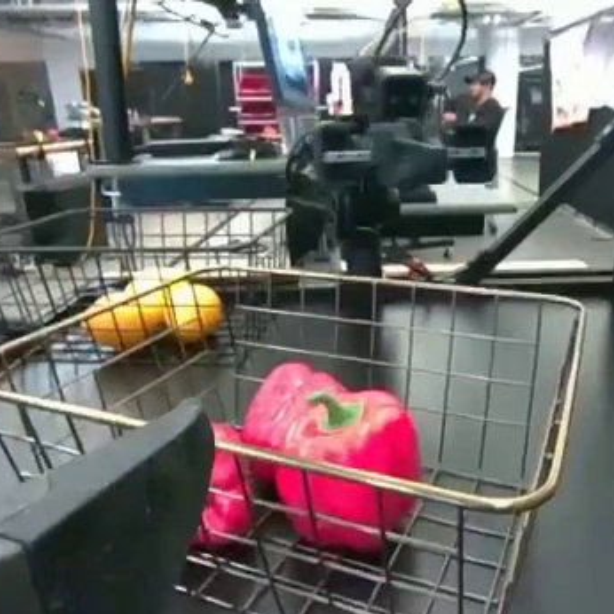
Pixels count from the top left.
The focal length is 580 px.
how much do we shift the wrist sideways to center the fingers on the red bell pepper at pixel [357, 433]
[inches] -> Relative to the jaws, the side-to-side position of the red bell pepper at pixel [357, 433] is 0.8 in to the left.
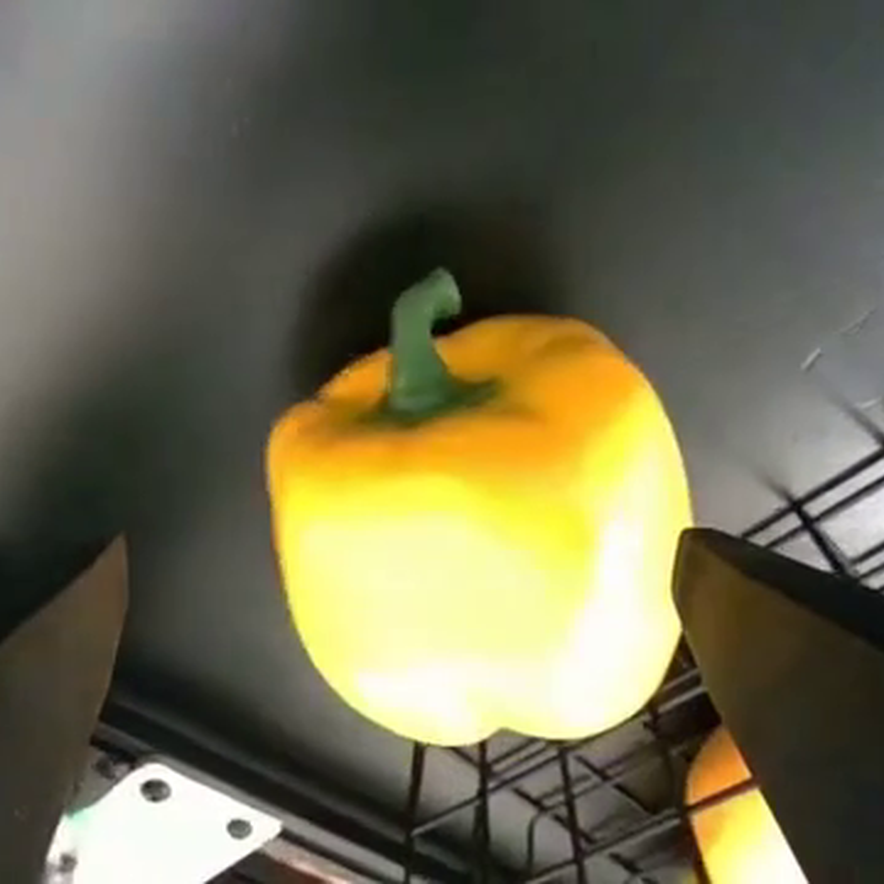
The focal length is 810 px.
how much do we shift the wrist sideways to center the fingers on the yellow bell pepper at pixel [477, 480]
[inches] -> Relative to the jaws, the side-to-side position of the yellow bell pepper at pixel [477, 480] is 0.4 in to the right.
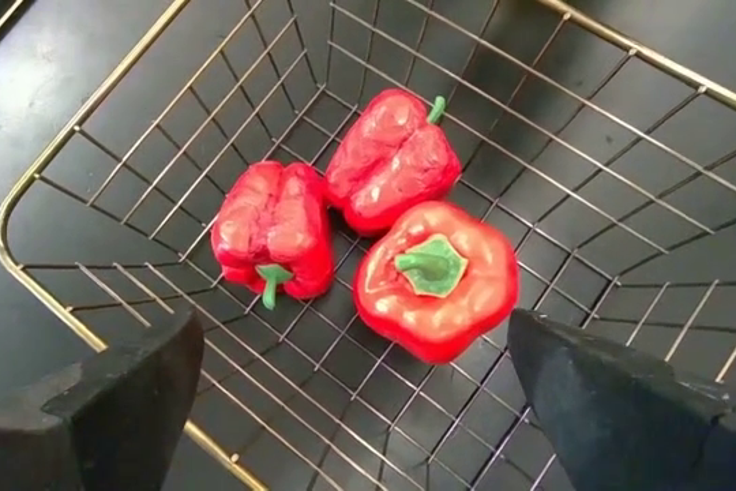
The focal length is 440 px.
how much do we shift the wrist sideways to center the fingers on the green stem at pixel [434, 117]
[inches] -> Relative to the jaws, the side-to-side position of the green stem at pixel [434, 117] is 2.1 in to the right.
